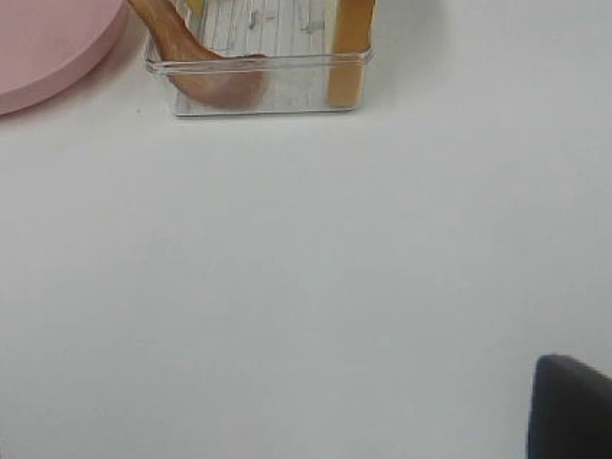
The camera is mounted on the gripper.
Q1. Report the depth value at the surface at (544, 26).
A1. Somewhere near 48.1 centimetres.

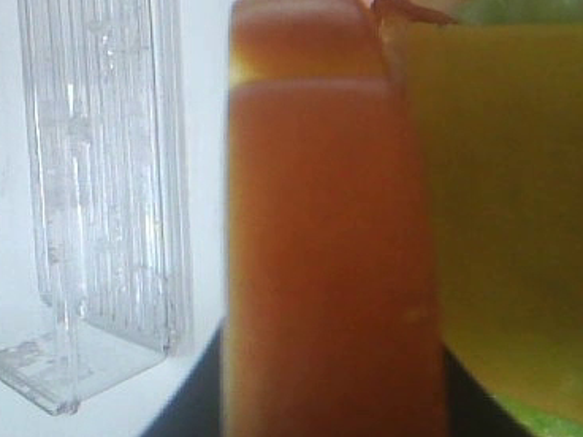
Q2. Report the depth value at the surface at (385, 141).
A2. Somewhere near 7.3 centimetres.

